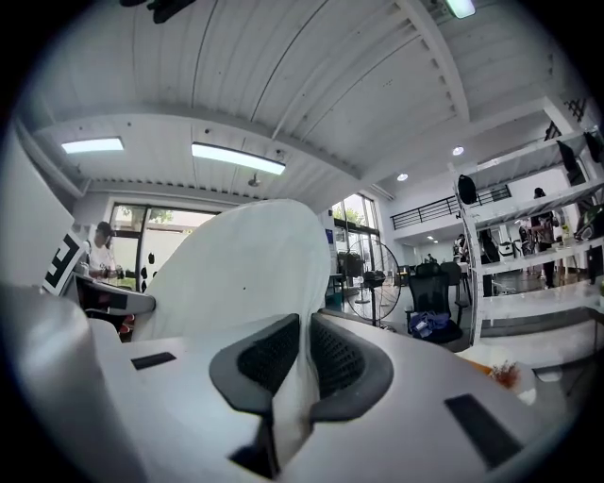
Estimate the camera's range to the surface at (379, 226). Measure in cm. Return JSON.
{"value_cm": 778.3}

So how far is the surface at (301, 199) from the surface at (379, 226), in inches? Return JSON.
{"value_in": 231.8}

